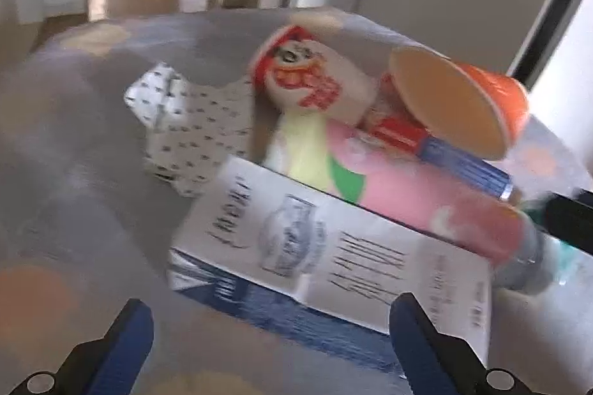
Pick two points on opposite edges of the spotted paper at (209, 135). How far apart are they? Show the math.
True size ≈ 6.1 cm
Edges: (143, 125), (249, 142)
Size in the image = sqrt((249 - 143)^2 + (142 - 125)^2) = 107 px
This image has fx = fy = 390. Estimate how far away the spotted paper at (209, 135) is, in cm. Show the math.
Distance from the camera = focal length * true size / size in the image = 390 * 6.1 / 107 = 22.2 cm
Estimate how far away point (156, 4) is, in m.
2.018
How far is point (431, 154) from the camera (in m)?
0.197
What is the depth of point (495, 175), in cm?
19.8
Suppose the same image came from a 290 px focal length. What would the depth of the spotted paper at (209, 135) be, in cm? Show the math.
Distance from the camera = focal length * true size / size in the image = 290 * 6.1 / 107 = 16.5 cm
